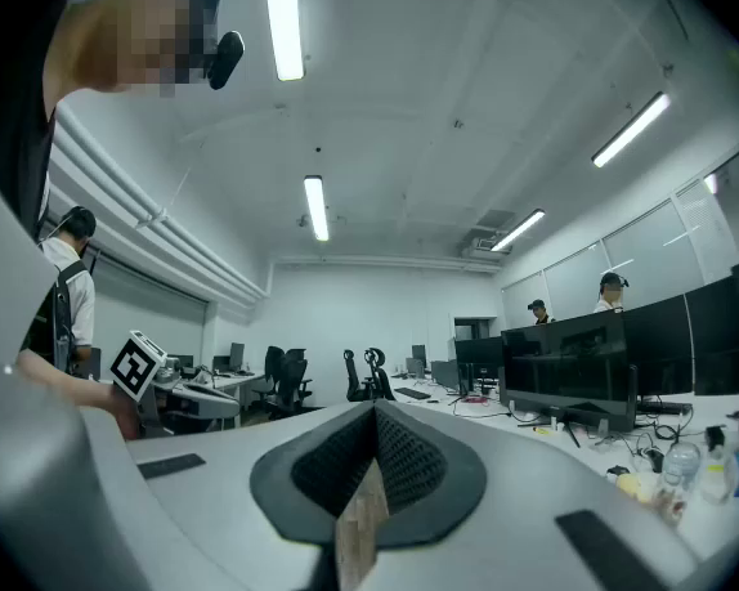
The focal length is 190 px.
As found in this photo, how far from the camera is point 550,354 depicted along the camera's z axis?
23.67 inches

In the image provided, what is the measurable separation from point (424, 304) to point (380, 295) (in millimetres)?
926

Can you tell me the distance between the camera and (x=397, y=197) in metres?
2.972

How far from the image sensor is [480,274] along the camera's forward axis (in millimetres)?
4248

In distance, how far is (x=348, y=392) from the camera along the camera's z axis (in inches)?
115.17

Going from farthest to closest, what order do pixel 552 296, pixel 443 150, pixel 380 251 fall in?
pixel 380 251
pixel 552 296
pixel 443 150

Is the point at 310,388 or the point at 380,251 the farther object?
the point at 380,251

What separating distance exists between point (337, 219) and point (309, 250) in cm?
97.2

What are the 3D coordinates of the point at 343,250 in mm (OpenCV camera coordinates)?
(-543, -929, 3928)

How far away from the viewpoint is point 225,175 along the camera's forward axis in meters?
2.187

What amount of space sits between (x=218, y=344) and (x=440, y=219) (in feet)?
14.244

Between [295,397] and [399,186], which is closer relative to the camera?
[295,397]

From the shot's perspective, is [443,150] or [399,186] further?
[399,186]

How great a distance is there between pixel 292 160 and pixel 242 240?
1.633 meters

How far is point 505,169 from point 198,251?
4.180 meters

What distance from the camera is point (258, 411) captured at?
2.665 metres

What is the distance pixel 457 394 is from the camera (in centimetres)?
140.2

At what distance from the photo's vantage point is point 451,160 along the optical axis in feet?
7.709

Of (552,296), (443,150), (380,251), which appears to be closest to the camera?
(443,150)

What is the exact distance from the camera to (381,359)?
1.709m

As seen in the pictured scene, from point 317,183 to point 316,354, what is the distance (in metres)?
2.717

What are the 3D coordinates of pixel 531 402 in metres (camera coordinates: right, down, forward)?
(0.746, 0.488, 0.657)

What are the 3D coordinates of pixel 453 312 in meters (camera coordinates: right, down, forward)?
(1.796, 0.347, 3.906)
